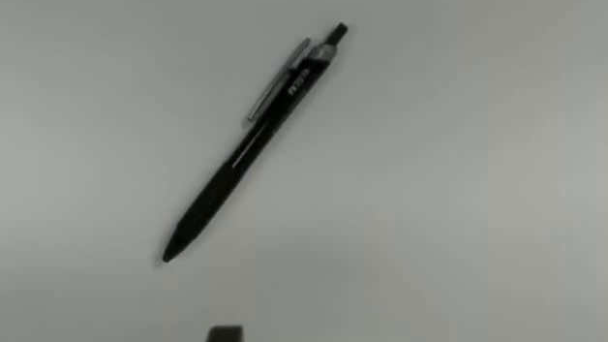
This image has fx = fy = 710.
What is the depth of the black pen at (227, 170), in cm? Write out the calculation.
True size ≈ 13.5 cm
Edge pixels: (163, 257), (335, 27)
Size in pixels = sqrt((335 - 163)^2 + (257 - 27)^2) = 287 px
Depth = focal length * true size / size in pixels = 710 * 13.5 / 287 = 33.4 cm
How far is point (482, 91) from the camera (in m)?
0.331
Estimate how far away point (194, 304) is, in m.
0.364
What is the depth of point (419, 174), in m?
0.345
